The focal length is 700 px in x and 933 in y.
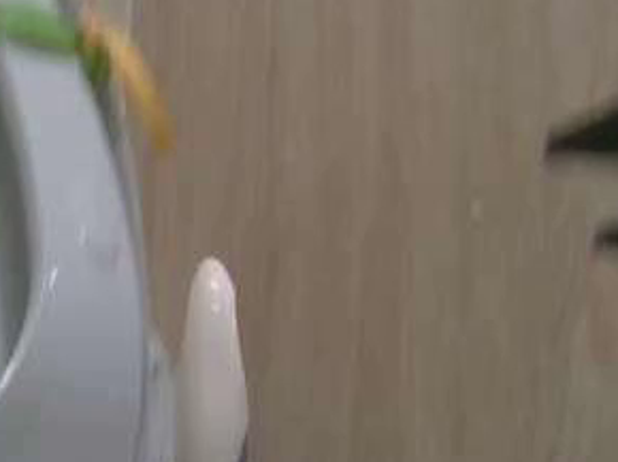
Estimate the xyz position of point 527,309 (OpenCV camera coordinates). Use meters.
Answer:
(0.195, 0.056, 0.679)

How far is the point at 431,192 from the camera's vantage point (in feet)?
2.452

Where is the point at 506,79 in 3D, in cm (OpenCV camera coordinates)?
(18.5, -10.8, 72.7)

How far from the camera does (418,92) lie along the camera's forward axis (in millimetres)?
775

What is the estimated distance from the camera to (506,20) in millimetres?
737

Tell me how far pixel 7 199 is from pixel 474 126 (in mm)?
464

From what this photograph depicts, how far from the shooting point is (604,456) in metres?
0.625

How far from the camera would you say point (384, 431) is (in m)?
0.728

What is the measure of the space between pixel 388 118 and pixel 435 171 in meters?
0.074

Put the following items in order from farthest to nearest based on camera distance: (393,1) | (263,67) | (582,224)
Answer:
1. (263,67)
2. (393,1)
3. (582,224)

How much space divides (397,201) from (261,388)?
22.7 cm

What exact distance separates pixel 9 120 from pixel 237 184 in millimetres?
447

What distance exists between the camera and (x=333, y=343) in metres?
0.776

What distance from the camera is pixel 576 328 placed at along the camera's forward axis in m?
0.654

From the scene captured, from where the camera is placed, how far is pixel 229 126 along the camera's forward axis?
91.5 cm

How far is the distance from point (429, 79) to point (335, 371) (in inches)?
9.93

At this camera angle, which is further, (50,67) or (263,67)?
(263,67)

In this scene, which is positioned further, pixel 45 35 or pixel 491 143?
pixel 491 143

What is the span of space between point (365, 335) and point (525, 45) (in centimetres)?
26.3

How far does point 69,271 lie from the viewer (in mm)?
445

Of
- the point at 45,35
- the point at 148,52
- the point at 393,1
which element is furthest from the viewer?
the point at 148,52

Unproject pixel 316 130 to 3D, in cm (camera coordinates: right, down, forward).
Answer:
(0.4, -8.7, 83.8)

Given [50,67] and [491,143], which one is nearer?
[50,67]
